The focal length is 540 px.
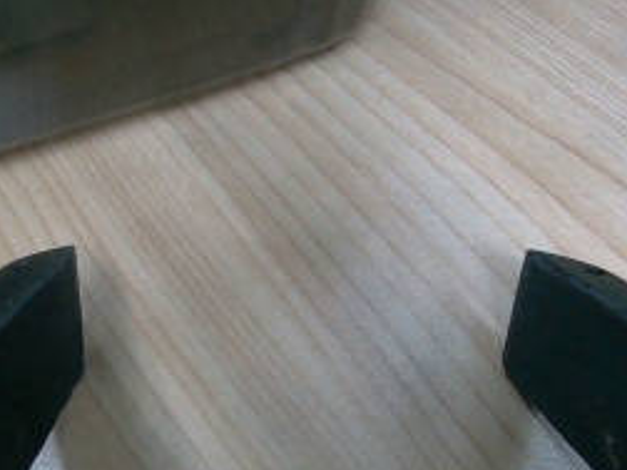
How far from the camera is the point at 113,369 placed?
9.6 centimetres

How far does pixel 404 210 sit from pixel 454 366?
1.37 inches

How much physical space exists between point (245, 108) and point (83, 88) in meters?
0.04

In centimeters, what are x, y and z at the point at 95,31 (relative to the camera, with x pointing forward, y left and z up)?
(10.5, 4.4, 4.1)

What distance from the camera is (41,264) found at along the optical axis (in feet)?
0.25

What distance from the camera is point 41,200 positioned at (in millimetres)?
112

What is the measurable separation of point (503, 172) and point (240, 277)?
65 millimetres

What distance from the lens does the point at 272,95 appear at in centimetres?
13.4

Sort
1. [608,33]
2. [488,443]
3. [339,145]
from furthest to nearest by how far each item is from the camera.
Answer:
1. [608,33]
2. [339,145]
3. [488,443]

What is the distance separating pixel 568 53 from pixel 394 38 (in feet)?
0.15

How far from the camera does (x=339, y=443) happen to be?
9.5cm

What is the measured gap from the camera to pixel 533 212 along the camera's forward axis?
0.408ft

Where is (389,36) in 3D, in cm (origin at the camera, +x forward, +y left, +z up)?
(14.8, -1.9, 5.2)

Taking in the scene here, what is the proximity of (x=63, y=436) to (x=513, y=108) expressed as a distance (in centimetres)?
12.4

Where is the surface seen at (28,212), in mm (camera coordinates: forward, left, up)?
(110, 61, 5)

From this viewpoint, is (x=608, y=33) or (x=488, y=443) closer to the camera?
(x=488, y=443)

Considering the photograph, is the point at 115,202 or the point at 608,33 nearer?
the point at 115,202

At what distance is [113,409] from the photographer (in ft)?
0.30

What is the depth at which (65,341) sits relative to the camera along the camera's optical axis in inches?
3.04

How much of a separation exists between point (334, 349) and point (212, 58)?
2.85 inches

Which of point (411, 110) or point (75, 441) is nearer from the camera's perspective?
point (75, 441)

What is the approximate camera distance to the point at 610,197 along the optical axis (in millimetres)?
129

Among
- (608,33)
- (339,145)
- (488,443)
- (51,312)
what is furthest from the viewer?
(608,33)
